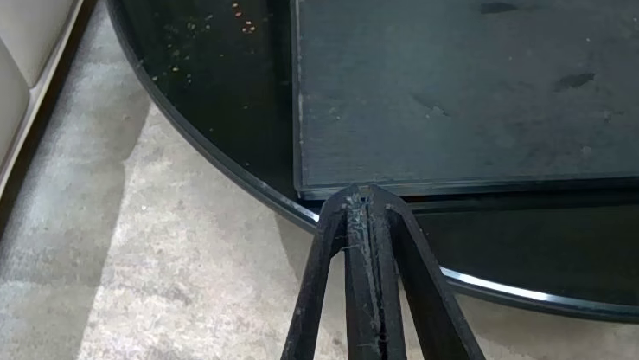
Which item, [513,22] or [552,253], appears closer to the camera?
[552,253]

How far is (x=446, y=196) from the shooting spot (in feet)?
1.341

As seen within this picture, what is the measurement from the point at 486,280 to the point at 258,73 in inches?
9.82

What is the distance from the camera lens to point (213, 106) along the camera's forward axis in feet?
1.511

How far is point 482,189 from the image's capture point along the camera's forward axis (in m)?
0.406

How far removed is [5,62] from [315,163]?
1.967 feet

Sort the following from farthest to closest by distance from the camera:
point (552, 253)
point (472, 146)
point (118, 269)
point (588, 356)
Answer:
point (118, 269) > point (588, 356) > point (472, 146) > point (552, 253)

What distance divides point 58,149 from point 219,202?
31.9 centimetres

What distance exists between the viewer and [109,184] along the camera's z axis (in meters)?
0.959

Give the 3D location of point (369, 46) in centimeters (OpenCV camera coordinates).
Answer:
(4.2, -11.2, 49.0)

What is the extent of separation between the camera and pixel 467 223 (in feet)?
1.295

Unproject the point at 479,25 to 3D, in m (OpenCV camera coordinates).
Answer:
(0.138, -0.133, 0.502)

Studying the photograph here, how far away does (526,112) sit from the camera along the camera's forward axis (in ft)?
1.467

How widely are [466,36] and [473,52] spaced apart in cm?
1.9

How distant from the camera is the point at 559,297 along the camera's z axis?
362mm

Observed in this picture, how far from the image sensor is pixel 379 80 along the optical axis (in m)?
0.469

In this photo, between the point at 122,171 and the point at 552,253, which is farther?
the point at 122,171

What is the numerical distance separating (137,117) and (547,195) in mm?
816

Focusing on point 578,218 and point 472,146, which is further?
point 472,146

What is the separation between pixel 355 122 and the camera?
44.5 cm

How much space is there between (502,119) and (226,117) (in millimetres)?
216

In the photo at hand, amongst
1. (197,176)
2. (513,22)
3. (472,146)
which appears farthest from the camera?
(197,176)

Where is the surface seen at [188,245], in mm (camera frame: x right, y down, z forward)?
(-209, 104, 887)
